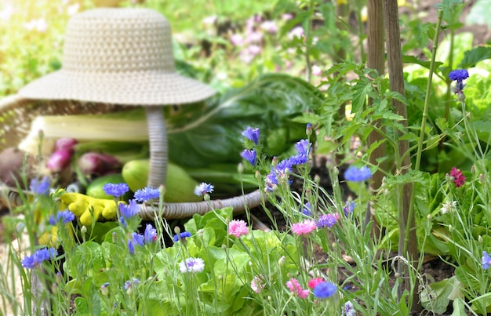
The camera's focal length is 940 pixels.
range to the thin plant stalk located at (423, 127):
48.1in.
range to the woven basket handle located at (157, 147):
62.6in.
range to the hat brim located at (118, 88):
66.2in.
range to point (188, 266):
44.6in.
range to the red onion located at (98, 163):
67.2in.
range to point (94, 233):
56.4in.
